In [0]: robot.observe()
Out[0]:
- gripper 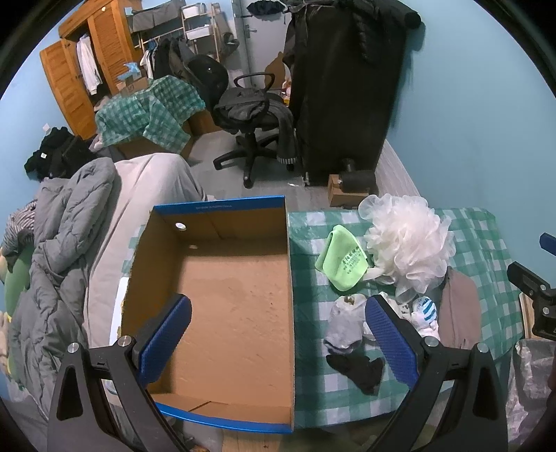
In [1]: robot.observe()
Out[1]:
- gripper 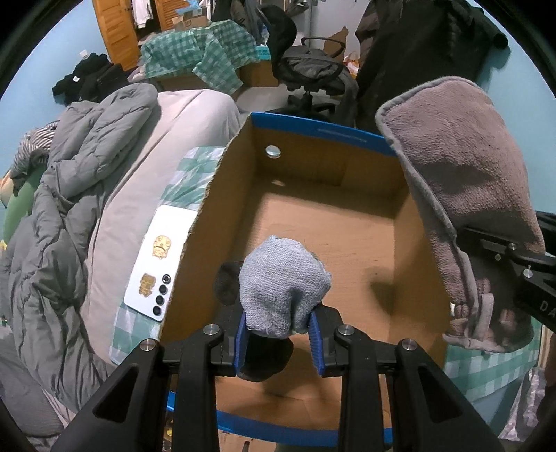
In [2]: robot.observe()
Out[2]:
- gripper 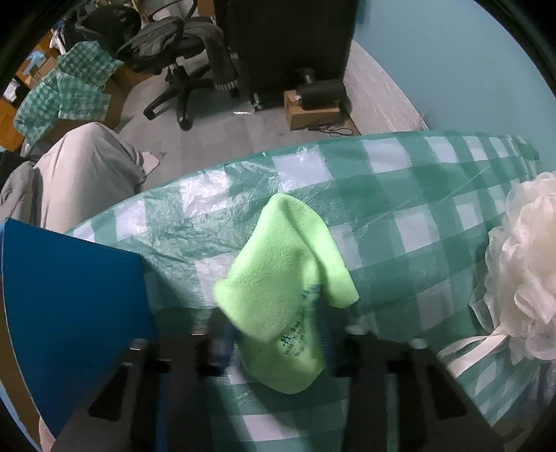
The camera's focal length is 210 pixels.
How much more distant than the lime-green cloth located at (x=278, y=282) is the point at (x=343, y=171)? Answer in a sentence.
From the camera, the point at (x=343, y=171) is more distant than the lime-green cloth located at (x=278, y=282) by 42 mm.

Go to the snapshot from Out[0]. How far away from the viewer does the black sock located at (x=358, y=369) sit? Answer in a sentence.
The distance from the camera to the black sock located at (x=358, y=369) comes out to 238 mm.

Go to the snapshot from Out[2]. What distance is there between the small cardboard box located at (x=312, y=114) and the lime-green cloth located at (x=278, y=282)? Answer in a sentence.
Taking depth into account, the small cardboard box located at (x=312, y=114) and the lime-green cloth located at (x=278, y=282) are 960 mm apart.

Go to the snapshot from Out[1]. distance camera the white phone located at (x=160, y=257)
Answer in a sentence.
The white phone located at (x=160, y=257) lies at roughly 257 mm from the camera.

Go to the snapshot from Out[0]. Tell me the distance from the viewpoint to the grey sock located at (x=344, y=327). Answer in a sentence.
The z-distance from the camera to the grey sock located at (x=344, y=327) is 252 mm.

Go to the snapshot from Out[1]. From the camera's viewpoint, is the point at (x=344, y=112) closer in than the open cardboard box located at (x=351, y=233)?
no

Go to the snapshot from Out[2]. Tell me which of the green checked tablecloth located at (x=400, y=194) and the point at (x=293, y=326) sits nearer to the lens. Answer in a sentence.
Measured from the camera, the closer of the green checked tablecloth located at (x=400, y=194) and the point at (x=293, y=326) is the point at (x=293, y=326).

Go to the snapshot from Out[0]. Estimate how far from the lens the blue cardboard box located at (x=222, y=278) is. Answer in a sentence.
In camera coordinates, the blue cardboard box located at (x=222, y=278) has a depth of 357 mm.

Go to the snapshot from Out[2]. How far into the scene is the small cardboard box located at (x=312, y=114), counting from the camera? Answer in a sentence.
The small cardboard box located at (x=312, y=114) sits 855 mm from the camera.

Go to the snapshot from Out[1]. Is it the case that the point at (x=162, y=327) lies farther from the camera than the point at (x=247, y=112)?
no

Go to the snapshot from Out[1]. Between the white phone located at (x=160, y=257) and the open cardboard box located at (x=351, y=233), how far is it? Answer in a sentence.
The open cardboard box located at (x=351, y=233) and the white phone located at (x=160, y=257) sit about 261 mm from each other.

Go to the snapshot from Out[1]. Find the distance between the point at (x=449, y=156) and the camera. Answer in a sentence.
The distance between the lens and the point at (x=449, y=156) is 98 mm.

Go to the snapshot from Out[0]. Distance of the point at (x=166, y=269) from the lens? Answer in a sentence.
The point at (x=166, y=269) lies at roughly 345 mm from the camera.

